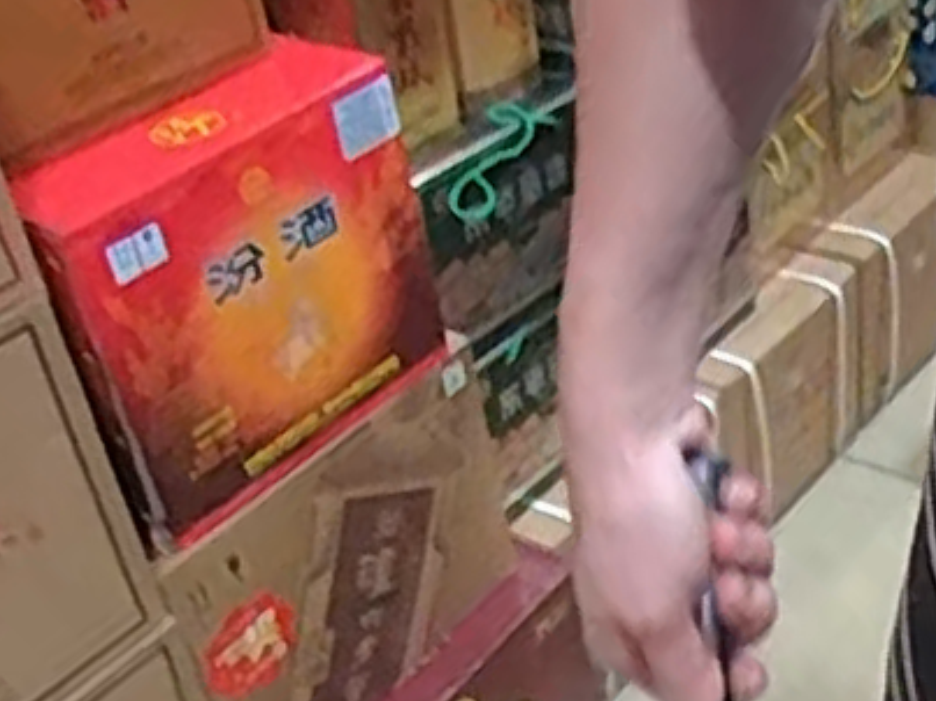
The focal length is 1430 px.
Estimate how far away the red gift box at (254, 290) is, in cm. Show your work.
Edges: (77, 368), (414, 182)
Physical span ≈ 31.6 cm
Apparent span = sqrt((414 - 77)^2 + (368 - 182)^2) = 385 px
Depth = focal length * physical span / apparent span = 1430 * 31.6 / 385 = 117.4 cm
